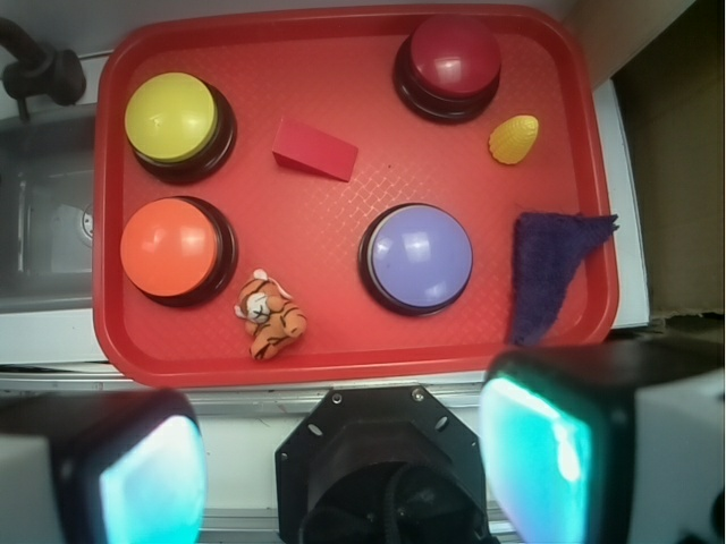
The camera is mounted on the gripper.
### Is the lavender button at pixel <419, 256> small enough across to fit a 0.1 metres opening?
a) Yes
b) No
a)

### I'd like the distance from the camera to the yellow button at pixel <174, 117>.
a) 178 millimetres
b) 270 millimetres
b)

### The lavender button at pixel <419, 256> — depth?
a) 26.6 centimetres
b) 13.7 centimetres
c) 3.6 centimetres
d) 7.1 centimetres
a)

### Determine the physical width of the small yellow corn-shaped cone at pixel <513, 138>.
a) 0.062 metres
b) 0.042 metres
b)

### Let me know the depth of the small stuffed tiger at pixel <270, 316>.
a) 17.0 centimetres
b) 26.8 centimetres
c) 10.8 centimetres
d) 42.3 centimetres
b)

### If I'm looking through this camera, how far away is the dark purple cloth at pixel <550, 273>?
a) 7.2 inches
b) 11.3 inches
b)

